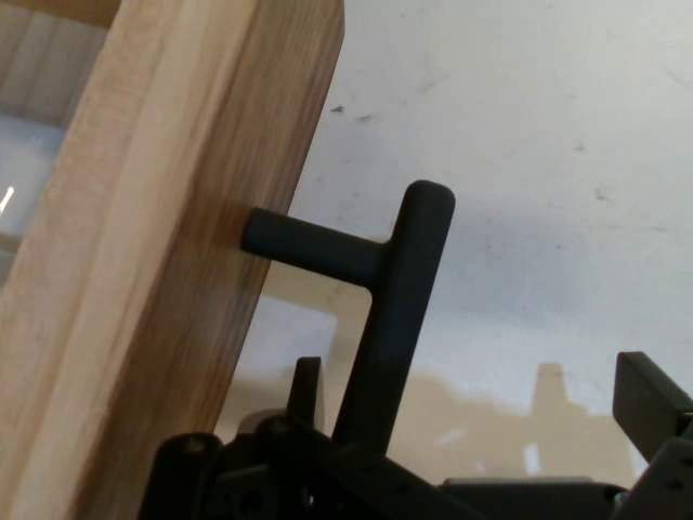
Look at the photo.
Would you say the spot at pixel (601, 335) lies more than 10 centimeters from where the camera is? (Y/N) Y
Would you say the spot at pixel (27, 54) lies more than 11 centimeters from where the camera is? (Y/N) Y
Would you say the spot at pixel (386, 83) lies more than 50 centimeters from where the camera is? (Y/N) N
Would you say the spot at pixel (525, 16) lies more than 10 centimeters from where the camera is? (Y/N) Y
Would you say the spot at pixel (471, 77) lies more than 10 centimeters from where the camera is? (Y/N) Y
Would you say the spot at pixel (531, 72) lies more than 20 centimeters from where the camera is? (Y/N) Y
